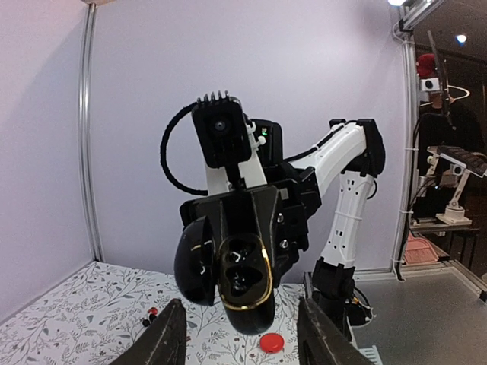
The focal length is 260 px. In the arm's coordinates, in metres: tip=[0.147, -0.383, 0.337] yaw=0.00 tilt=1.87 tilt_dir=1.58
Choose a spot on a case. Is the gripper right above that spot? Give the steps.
Case: pixel (243, 277)
Spot straight below the gripper: (242, 310)
Error right in the picture: about 0.001 m
Error up in the picture: about 0.013 m
Picture right, in the arm's axes = (cos(yaw), sin(yaw)) = (cos(0.00), sin(0.00)) = (1.000, 0.000)
Picture up, in the arm's axes = (-sin(yaw), cos(yaw)) = (0.000, 1.000)
Move = error right * picture right + error up * picture up = 0.001 * (1.000, 0.000) + 0.013 * (0.000, 1.000) = (0.001, 0.013) m
New position = tip + move = (0.147, -0.383) + (0.001, 0.013) = (0.148, -0.370) m
Length of the move = sqrt(0.001^2 + 0.013^2) = 0.013 m
Lined up (within 0.02 m)? 0.013 < 0.02, so yes
